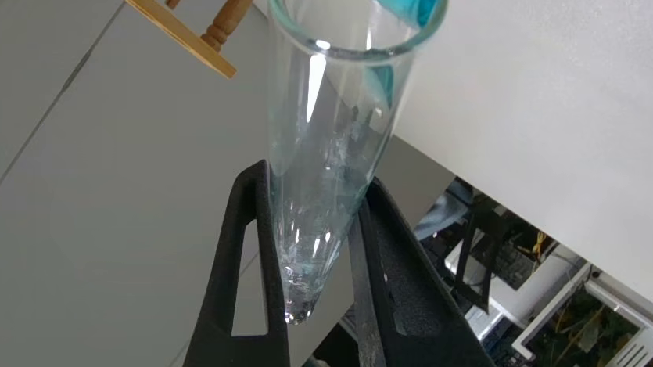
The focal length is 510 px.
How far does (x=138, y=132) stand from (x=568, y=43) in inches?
18.76

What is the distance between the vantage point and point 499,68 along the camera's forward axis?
0.267m

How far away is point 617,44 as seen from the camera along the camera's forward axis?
0.181 metres

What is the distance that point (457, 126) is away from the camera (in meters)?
0.433

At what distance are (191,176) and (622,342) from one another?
9.957ft

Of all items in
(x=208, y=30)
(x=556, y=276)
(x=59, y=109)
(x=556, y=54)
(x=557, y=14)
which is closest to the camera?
(x=557, y=14)

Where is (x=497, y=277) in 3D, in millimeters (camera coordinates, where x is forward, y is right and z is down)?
(2673, 865, 482)

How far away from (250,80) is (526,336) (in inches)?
100.71

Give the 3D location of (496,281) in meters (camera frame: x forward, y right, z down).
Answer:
(2.672, 0.862, 0.502)

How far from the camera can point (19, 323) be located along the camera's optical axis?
1.887 ft

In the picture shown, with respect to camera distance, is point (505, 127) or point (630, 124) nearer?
point (630, 124)

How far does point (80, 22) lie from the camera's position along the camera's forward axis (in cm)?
46.5

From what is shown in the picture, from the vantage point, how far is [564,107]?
0.837 ft

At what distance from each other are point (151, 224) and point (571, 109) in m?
0.524

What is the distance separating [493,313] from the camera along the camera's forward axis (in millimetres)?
2730

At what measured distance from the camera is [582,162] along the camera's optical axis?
0.308m

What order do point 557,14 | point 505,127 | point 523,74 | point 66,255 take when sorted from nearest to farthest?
point 557,14, point 523,74, point 505,127, point 66,255

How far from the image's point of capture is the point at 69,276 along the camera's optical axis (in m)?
0.591

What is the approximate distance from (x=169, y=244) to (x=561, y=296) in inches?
97.55

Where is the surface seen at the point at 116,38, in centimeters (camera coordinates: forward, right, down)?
(49.8, -21.5, -14.8)

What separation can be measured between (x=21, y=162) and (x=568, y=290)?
2.761 meters

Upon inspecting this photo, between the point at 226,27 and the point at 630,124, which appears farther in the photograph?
the point at 226,27

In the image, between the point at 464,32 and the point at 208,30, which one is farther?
the point at 208,30
